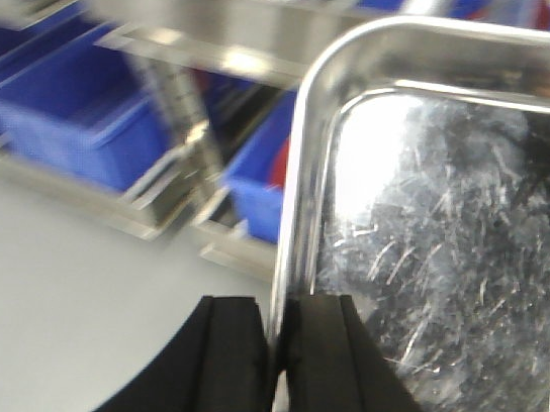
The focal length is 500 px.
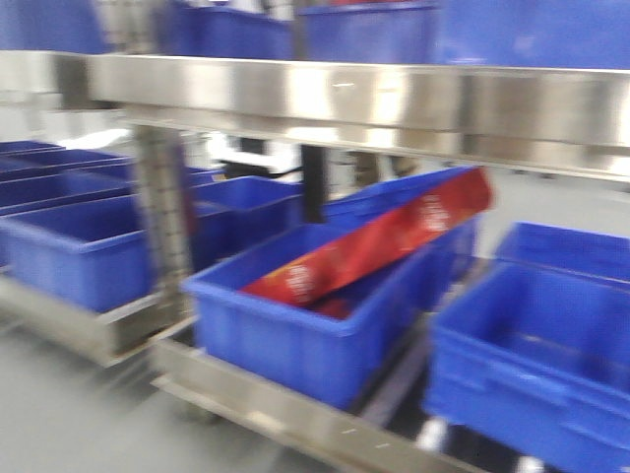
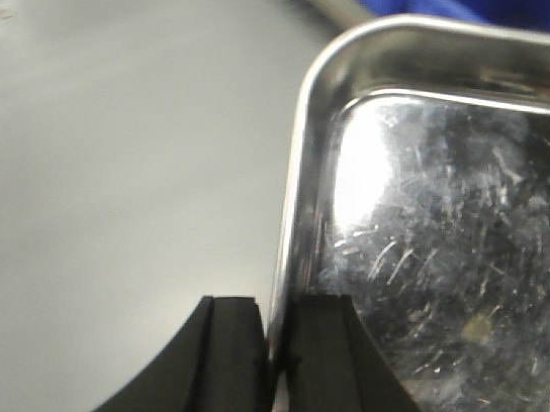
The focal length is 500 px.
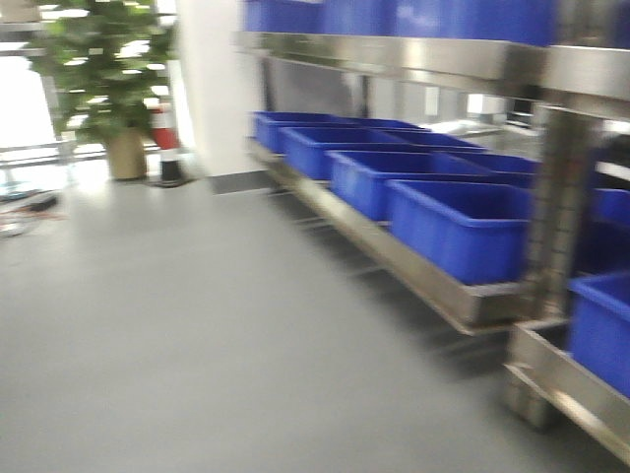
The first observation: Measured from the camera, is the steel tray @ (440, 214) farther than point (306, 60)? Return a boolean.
False
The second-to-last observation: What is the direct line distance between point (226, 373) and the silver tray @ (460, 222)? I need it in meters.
Roughly 0.109 meters in a straight line.
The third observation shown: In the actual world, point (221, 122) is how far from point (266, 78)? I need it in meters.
They're about 0.271 meters apart.
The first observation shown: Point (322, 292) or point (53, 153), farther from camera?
Point (53, 153) is the farther one.
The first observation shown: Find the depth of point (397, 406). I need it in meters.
Maybe 0.079 meters.
